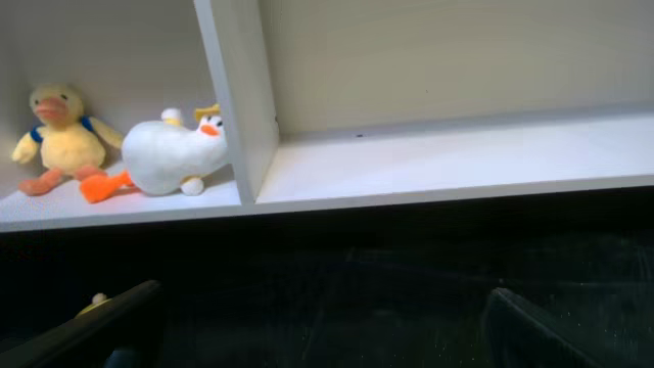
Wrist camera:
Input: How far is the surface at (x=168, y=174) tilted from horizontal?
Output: 86°
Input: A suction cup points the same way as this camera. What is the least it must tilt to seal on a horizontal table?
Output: 62°
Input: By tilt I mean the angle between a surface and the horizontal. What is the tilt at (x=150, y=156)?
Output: 74°
